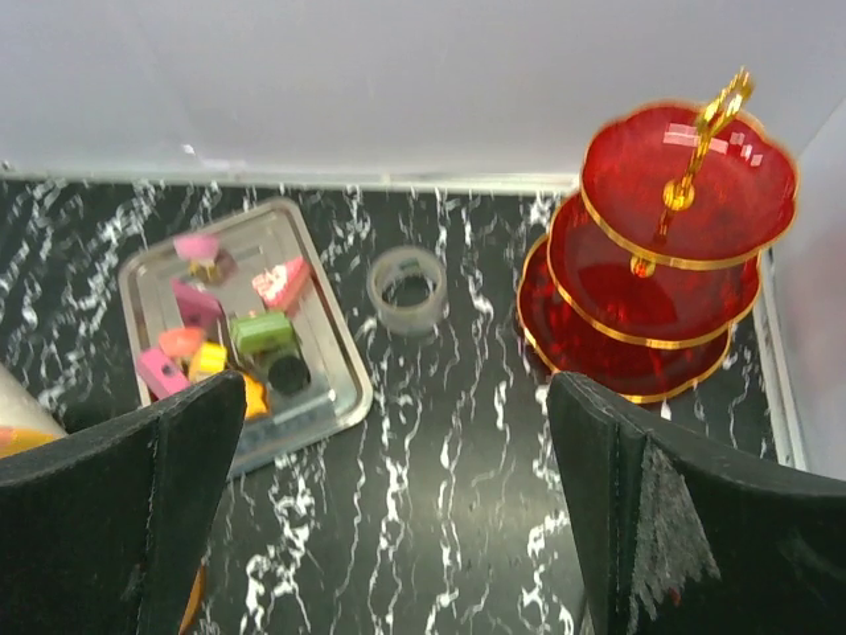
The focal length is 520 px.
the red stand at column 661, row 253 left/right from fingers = right by 7.2 inches
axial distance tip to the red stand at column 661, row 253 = 7.5 inches
